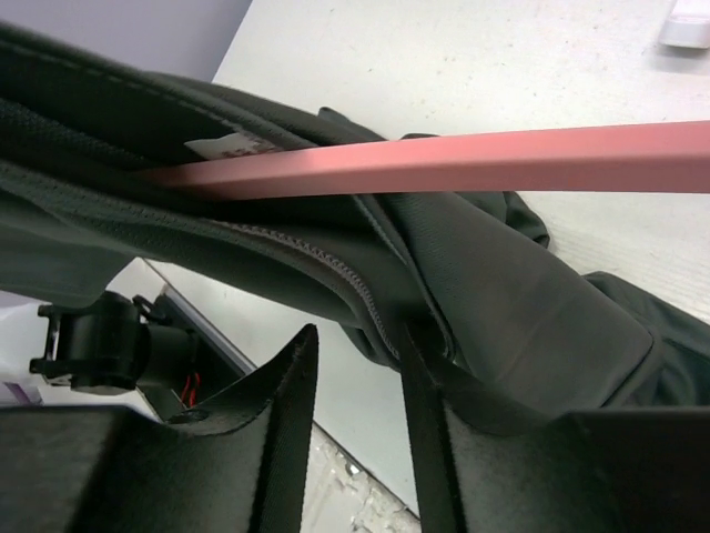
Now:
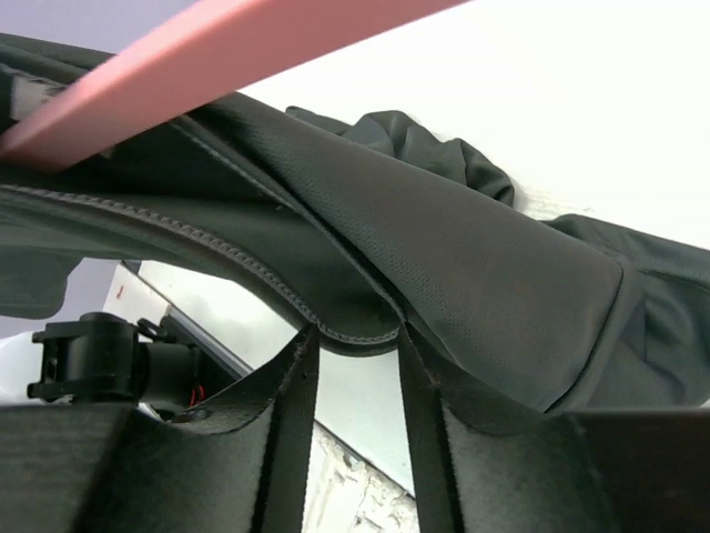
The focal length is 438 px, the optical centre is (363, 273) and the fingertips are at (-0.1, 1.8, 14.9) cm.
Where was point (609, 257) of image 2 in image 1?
[641, 324]
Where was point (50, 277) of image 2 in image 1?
[100, 271]
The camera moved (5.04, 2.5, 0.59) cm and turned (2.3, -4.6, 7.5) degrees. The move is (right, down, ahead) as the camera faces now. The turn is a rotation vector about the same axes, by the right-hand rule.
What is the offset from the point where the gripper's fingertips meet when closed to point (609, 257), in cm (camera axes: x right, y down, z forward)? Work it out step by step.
Same point in image 1: (641, 324)
Lens distortion: small
With the camera's turn undone = (641, 324) rotated by (-2.3, 4.6, -7.5) degrees = (700, 304)
Parallax in x = 700 − 609 = 91 px
Pixels from centre = 700 − 363 = 337 px
Depth = (focal length × move right − pixels from centre × move ahead) / parallax = (438 × 5.04 − 337 × 0.59) / 91 = (2207.52 − 198.83) / 91 = 2008.69 / 91 = 22.1 cm
Right of the camera = (x − centre x) × depth / focal length = (609 − 363) × 22.1 / 438 = 12.4 cm
Down from the camera = (y − centre y) × depth / focal length = (257 − 273) × 22.1 / 438 = -0.8 cm
From the fingertips = (right, down, depth) − fingertips = (12.4, -0.8, 22.1) − (-0.1, 1.8, 14.9) = (12.5, -2.6, 7.2) cm
Between the fingers? no
